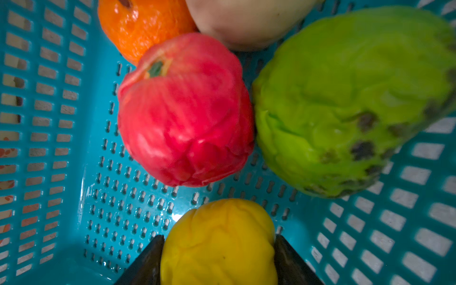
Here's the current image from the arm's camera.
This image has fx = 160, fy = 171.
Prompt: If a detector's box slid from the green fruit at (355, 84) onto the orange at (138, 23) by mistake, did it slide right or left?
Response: left

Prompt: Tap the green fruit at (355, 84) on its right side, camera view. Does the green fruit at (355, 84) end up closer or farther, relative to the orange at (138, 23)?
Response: closer

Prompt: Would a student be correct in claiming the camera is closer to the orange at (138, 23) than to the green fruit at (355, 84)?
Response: no

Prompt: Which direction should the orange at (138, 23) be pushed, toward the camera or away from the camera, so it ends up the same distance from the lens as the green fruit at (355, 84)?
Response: toward the camera

